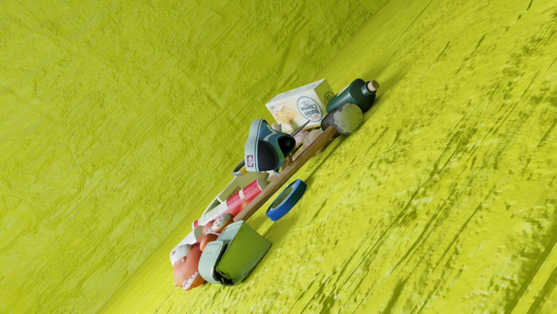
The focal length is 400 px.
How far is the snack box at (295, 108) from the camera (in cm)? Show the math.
Opposite edges: (271, 115), (334, 93)
Physical size across the line of sight ≈ 17.8 cm
Apparent size = √((334 - 271)² + (115 - 93)²) = 67 px
Depth = focal length × physical size / apparent size = 400 × 17.8 / 67 = 106.3 cm
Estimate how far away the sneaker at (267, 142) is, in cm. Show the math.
Opposite edges: (262, 118), (262, 172)
Physical size across the line of sight ≈ 11.3 cm
Apparent size = 172 - 118 = 54 px
Depth = focal length × physical size / apparent size = 400 × 11.3 / 54 = 83.7 cm
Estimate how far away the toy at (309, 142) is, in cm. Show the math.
Opposite edges: (320, 128), (292, 160)
Physical size across the line of sight ≈ 9.5 cm
Apparent size = √((320 - 292)² + (160 - 128)²) = 43 px
Depth = focal length × physical size / apparent size = 400 × 9.5 / 43 = 88.4 cm
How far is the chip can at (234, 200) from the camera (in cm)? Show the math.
Opposite edges: (194, 227), (264, 180)
Physical size across the line of sight ≈ 21.2 cm
Apparent size = √((264 - 194)² + (227 - 180)²) = 84 px
Depth = focal length × physical size / apparent size = 400 × 21.2 / 84 = 101.0 cm
